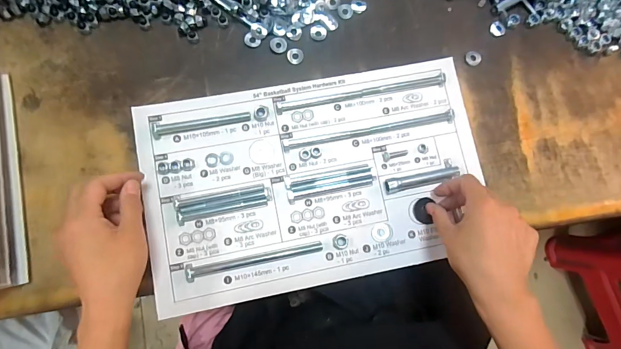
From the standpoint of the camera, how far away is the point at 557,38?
1.561 ft

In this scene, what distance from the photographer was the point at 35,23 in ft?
1.444

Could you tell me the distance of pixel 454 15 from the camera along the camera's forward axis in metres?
0.474

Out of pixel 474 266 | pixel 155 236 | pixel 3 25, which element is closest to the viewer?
pixel 474 266

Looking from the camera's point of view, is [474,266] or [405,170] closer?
[474,266]

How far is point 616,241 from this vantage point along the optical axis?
3.467ft

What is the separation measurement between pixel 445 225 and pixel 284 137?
8.17 inches

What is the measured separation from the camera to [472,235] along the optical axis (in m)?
0.335

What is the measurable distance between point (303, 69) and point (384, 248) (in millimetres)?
237

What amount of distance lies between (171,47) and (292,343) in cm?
37.8

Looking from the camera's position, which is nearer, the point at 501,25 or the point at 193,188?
the point at 193,188

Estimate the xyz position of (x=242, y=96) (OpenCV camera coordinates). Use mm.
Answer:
(-82, -94, 437)

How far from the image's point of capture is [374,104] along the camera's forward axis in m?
0.444

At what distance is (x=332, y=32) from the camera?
0.460 meters

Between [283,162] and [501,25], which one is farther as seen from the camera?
[501,25]

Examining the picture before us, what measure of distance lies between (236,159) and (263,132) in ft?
0.150

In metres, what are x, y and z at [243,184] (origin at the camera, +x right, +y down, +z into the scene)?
(-0.078, 0.012, 0.418)

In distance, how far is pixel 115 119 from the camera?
0.431 m

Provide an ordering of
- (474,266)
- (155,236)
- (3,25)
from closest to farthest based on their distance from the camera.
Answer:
(474,266)
(155,236)
(3,25)

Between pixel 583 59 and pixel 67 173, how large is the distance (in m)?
0.659

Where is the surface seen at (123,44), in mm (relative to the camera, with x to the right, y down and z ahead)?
(-227, -158, 443)

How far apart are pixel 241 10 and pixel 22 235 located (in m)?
0.357

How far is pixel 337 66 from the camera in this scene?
452 millimetres
